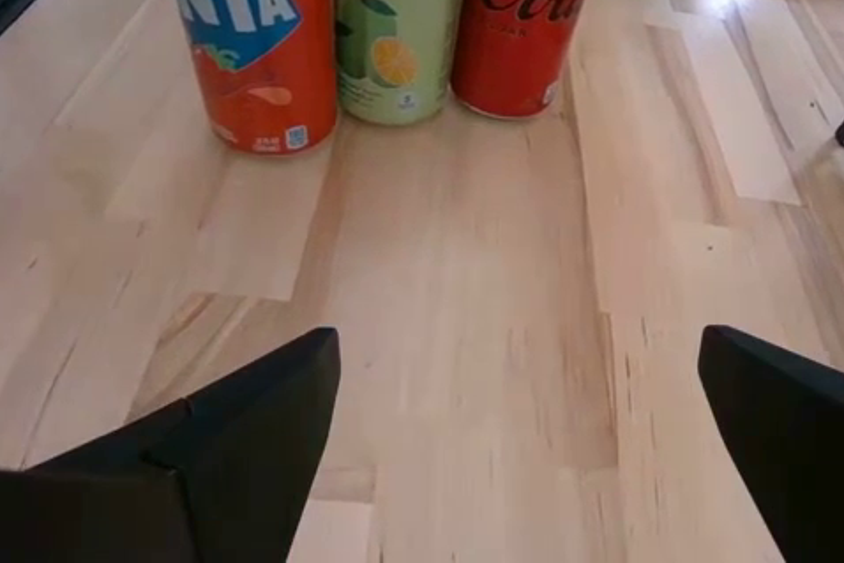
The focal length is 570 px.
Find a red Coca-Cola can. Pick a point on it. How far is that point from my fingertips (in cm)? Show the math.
Where the fingertips would meet: at (528, 347), depth ≈ 10.9 cm
Red Coca-Cola can: at (523, 15), depth ≈ 28.3 cm
Forward = object depth - fingertip depth = 28.3 - 10.9 = 17.4 cm
Right of the fingertips ≈ 1.5 cm
Down from the fingertips ≈ -13.5 cm
Distance = √(forward² + right² + down²) = √(17.4² + 1.5² + (-13.5)²) = 22.1 cm
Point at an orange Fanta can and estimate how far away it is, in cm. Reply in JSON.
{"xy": [251, 30], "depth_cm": 23.3}
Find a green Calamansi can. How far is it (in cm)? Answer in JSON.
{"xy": [398, 20], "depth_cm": 26.7}
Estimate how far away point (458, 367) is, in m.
0.240
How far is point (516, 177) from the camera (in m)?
0.314
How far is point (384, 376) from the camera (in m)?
0.232
